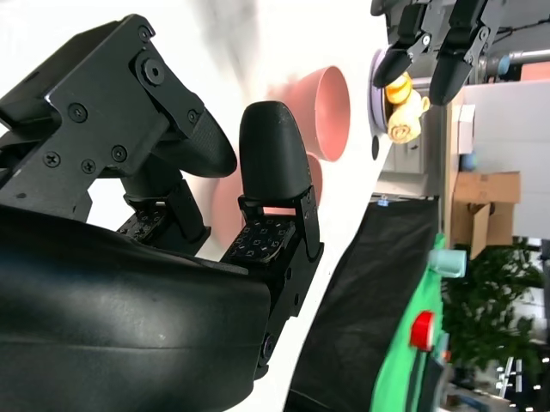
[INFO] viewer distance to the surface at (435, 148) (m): 1.710
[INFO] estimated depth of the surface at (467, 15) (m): 0.261
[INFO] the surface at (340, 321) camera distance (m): 0.835
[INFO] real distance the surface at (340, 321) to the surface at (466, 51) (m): 0.696
